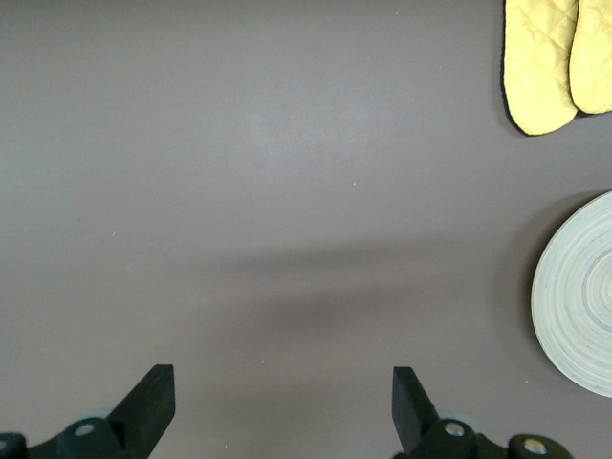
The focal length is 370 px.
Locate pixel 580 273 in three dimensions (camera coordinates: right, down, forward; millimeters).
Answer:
(367, 54, 495)

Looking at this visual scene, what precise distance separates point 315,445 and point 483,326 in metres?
0.305

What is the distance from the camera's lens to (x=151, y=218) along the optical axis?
51.4 centimetres

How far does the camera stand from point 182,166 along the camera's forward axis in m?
0.503

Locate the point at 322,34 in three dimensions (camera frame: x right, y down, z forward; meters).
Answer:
(0.018, -0.258, 0.478)

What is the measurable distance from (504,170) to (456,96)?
11.9cm

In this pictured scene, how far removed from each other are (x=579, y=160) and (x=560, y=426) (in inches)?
15.43

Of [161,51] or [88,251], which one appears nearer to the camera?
[161,51]

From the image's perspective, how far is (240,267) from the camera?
1.710 feet

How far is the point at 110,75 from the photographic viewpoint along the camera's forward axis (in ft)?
1.601

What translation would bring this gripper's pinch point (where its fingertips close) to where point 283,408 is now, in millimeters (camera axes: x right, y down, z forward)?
(-27, 198, 384)

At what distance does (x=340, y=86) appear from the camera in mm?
486

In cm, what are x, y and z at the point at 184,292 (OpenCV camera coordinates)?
(-17.8, 8.4, 52.8)

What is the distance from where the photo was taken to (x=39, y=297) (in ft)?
1.748

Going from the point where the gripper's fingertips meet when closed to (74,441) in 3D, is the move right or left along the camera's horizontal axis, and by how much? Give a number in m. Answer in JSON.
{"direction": "left", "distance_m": 0.053}

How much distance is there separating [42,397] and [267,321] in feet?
1.192

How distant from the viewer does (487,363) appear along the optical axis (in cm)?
53.7

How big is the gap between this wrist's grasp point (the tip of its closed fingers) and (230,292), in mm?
376

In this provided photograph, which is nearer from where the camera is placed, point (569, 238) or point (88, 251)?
point (569, 238)

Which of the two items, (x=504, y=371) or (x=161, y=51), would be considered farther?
(x=504, y=371)

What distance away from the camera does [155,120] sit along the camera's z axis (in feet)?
1.625

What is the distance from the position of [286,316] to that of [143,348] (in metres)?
0.216

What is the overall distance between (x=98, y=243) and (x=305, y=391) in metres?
0.365

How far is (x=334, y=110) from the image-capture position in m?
0.490

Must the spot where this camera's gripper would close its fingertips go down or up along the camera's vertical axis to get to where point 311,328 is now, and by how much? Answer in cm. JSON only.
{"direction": "down", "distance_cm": 7.4}
